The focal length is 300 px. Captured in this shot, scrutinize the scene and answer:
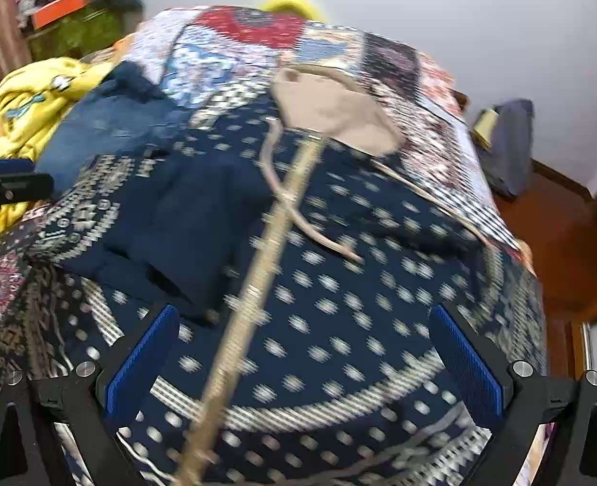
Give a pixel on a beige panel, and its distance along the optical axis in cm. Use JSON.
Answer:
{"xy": [335, 110], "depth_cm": 30.4}

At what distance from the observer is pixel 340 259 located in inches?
9.60

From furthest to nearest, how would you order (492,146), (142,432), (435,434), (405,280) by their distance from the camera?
(492,146) → (405,280) → (435,434) → (142,432)

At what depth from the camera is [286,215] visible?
0.252 metres

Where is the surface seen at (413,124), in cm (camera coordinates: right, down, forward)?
(20.4, -20.6, 46.6)

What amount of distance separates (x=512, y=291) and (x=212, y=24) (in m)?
0.700

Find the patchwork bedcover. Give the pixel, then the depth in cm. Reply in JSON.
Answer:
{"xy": [233, 43], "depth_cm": 50.3}

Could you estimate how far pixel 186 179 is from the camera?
262 millimetres

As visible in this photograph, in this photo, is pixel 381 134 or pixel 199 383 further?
pixel 381 134

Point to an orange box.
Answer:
[60, 12]

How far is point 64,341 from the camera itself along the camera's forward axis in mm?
172

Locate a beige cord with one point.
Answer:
(288, 204)

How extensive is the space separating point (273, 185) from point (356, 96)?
175mm

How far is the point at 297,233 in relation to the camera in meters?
0.249

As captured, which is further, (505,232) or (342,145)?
(505,232)

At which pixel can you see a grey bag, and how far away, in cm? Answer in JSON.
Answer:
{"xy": [511, 144], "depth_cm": 104.5}

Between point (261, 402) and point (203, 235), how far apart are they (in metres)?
0.142

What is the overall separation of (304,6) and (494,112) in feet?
3.326

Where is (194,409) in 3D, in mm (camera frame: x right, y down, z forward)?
(-69, 112, 168)

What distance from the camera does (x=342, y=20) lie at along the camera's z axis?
3.404ft

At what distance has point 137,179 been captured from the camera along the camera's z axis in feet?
0.866

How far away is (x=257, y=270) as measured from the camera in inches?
9.16
